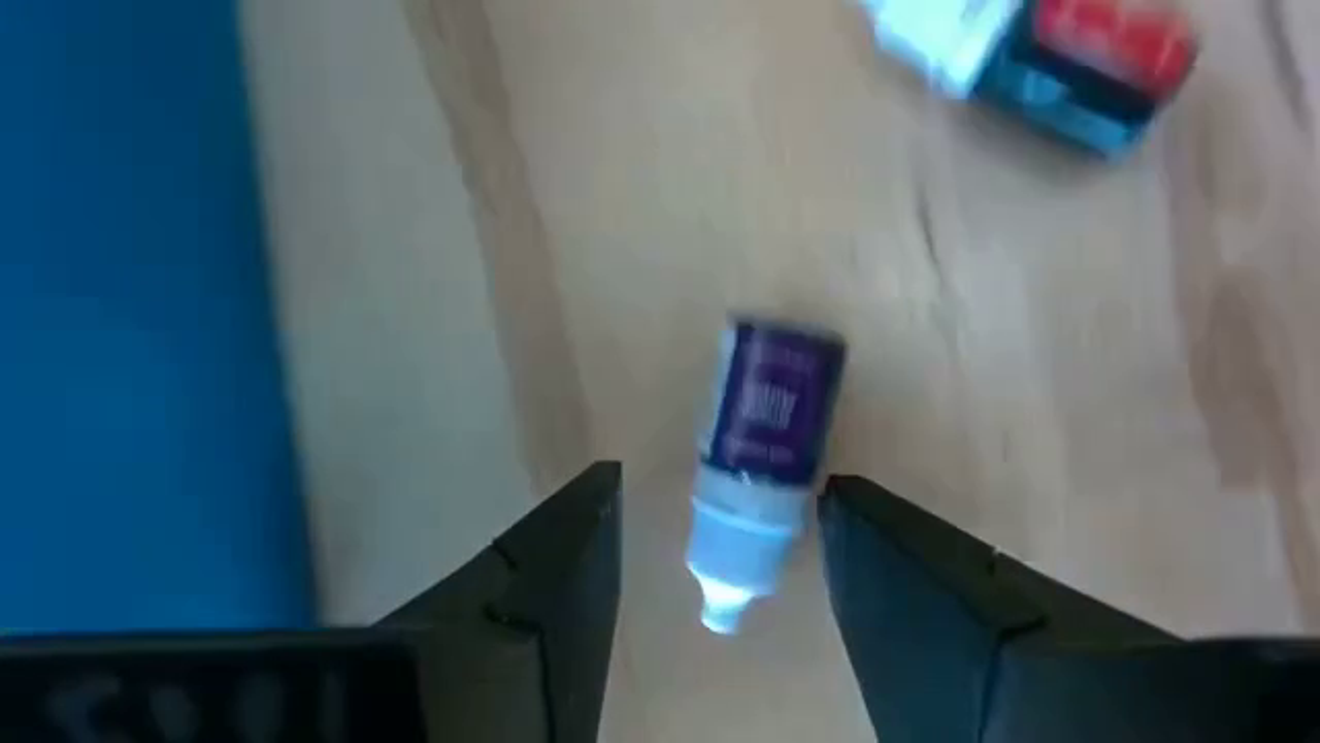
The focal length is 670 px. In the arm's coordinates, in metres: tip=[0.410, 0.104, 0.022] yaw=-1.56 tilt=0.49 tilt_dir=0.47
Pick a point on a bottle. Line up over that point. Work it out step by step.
Bottle: pixel (780, 358)
Where the gripper would land: (727, 494)
Gap right in the picture ≈ 0.009 m
Gap up in the picture ≈ 0.021 m
Picture right, in the arm's axes = (cos(yaw), sin(yaw)) = (cos(-1.56), sin(-1.56)) = (0.011, -1.000)
Picture up, in the arm's axes = (-sin(yaw), cos(yaw)) = (1.000, 0.011)
Move = gap right × picture right + gap up × picture up = 0.009 × (0.011, -1.000) + 0.021 × (1.000, 0.011) = (0.021, -0.009) m
New position = tip + move = (0.410, 0.104) + (0.021, -0.009) = (0.431, 0.095) m
Distance to move = √(0.021² + (-0.009)²) = 0.023 m
Lined up before the move (within 0.02 m)? 0.023 ≥ 0.02, so no
